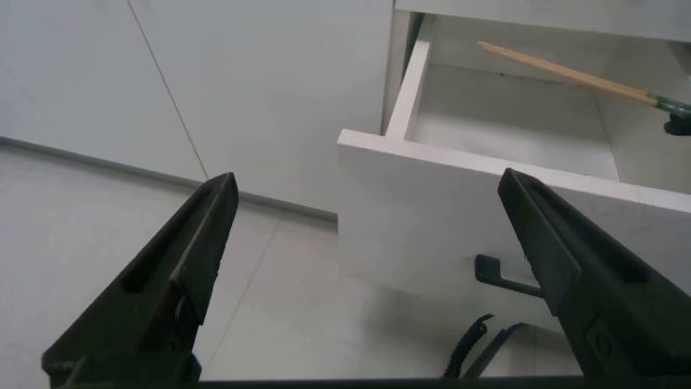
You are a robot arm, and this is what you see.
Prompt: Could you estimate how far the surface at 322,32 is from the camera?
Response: 46.6 cm

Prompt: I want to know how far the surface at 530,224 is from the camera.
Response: 10.9 cm

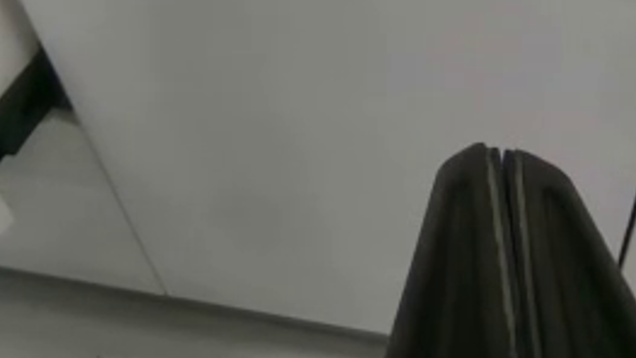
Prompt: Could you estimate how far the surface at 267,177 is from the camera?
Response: 60.6 cm

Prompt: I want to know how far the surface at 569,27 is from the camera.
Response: 41.9 cm

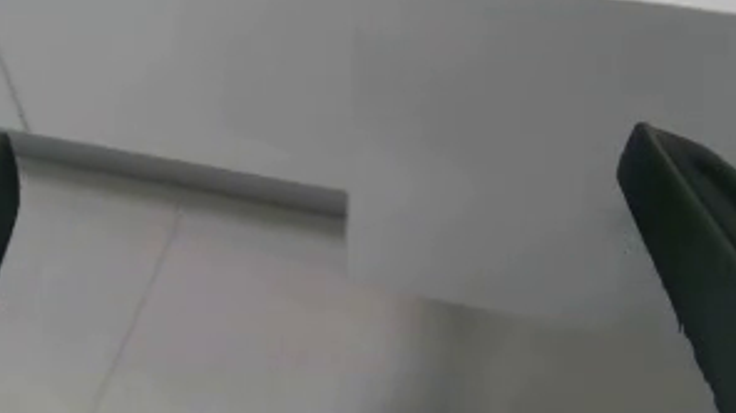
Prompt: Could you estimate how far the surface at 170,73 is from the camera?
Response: 71.3 cm

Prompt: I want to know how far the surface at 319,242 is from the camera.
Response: 88.0 cm

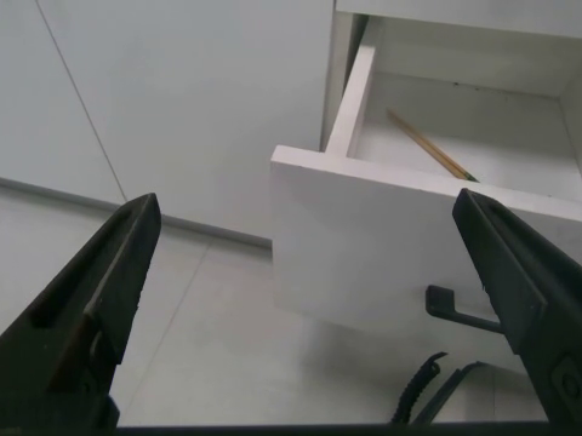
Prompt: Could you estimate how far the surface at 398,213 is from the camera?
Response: 27.3 cm

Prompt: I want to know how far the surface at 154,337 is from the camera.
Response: 74.5 cm

